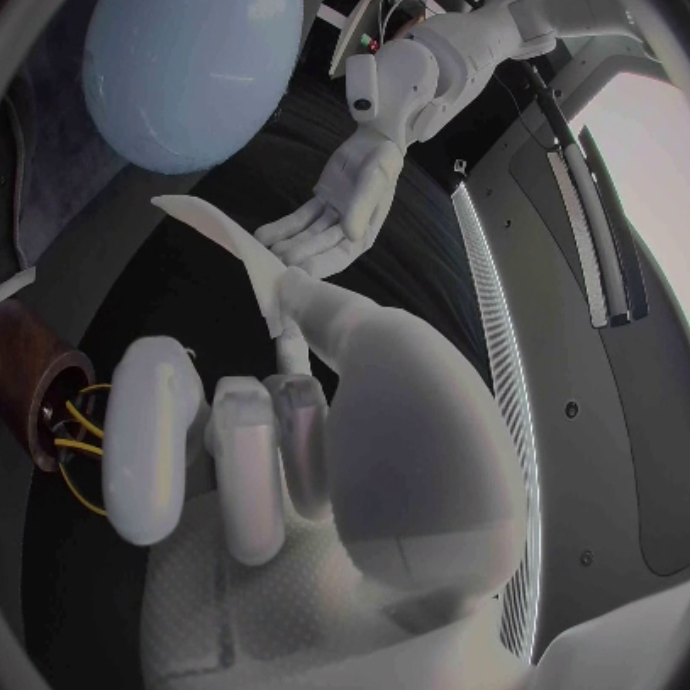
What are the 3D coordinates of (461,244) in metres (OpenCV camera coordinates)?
(1.218, -0.839, 2.122)

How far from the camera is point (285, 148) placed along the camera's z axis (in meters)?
1.117

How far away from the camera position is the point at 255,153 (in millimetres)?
965

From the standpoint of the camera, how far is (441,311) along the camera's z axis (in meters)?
1.330

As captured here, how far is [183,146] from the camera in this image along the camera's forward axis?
10.8cm

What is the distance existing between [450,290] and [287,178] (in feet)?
3.939

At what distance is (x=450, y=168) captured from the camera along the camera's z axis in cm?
257.4

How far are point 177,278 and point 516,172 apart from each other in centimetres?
292.7

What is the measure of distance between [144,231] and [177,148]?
0.250 metres

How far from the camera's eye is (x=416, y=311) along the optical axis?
117.2 cm

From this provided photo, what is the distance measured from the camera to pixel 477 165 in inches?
96.85

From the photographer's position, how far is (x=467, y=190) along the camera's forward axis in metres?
2.526

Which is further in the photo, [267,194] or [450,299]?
[450,299]

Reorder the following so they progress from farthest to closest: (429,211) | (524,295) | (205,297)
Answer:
(429,211) > (524,295) > (205,297)

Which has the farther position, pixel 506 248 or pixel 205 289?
pixel 506 248

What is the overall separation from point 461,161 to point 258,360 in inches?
129.16

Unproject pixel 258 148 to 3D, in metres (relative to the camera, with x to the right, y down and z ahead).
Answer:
(-0.452, -0.846, 0.996)
